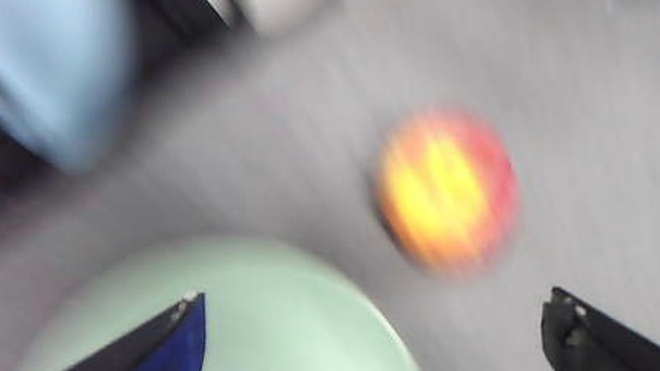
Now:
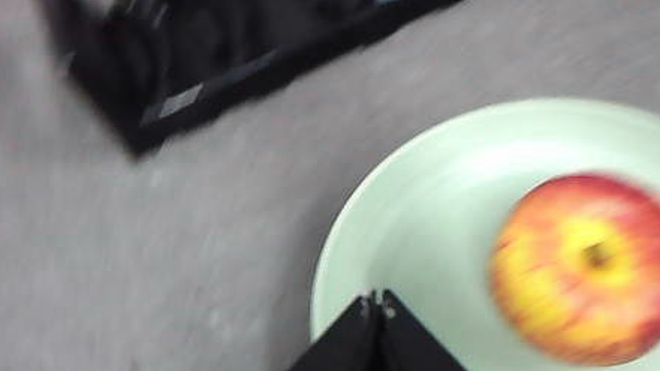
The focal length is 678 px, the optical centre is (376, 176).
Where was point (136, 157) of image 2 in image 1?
out of view
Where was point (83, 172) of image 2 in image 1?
out of view
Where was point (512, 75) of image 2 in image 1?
[194, 221]
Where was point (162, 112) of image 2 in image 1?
out of view
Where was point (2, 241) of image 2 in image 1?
out of view
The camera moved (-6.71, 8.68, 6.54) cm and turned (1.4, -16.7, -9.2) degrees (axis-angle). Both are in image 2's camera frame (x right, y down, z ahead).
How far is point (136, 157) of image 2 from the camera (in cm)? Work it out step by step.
Same point in image 1: out of view, so can't triangulate
Depth by eye ≈ 38.7 cm
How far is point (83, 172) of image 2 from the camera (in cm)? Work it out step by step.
Same point in image 1: out of view, so can't triangulate
Depth by eye ≈ 39.1 cm
